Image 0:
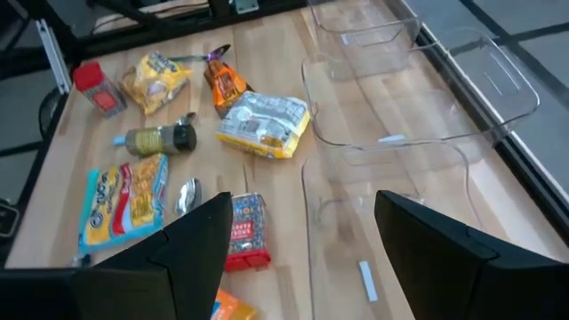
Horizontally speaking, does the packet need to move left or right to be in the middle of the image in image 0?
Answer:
right
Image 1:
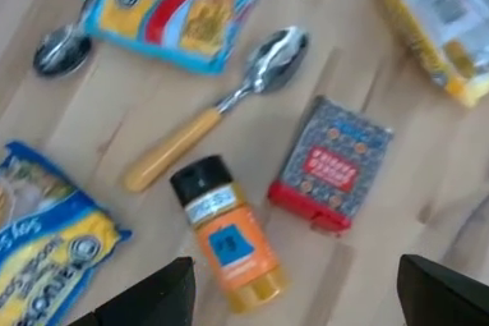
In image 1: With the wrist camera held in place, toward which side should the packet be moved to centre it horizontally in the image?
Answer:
right
